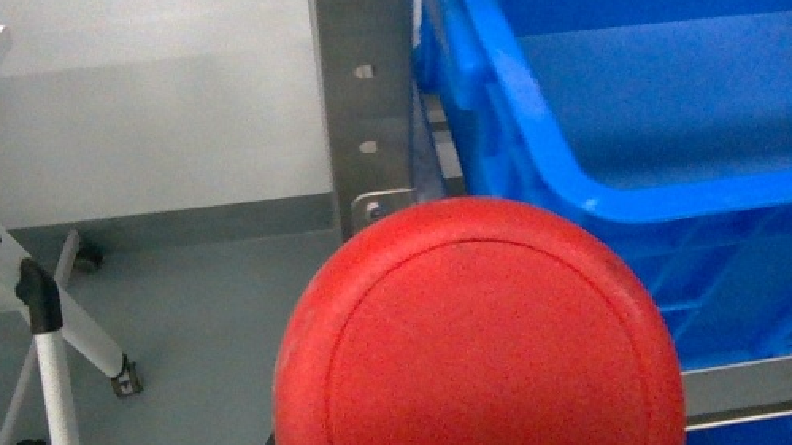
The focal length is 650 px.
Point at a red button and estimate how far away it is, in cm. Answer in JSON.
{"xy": [478, 407], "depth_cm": 6.1}
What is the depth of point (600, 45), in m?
0.530
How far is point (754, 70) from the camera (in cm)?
51.4
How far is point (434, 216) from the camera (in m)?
0.065
